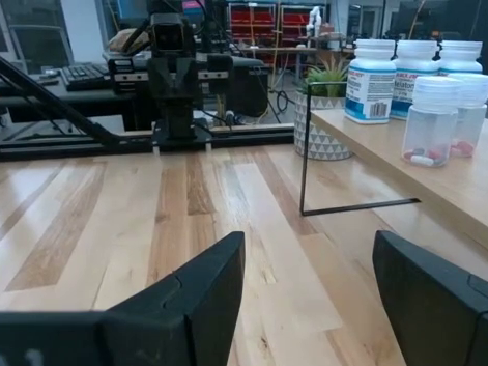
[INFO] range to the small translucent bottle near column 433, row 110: 9.2 inches.
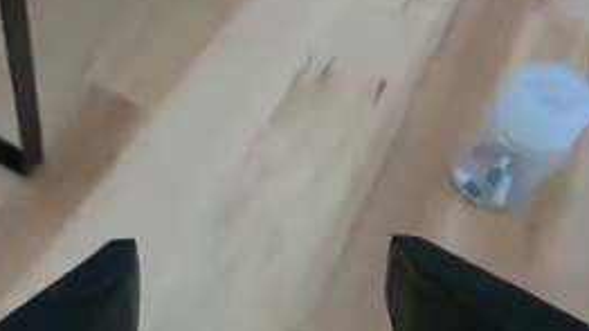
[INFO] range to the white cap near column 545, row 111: 10.7 inches.
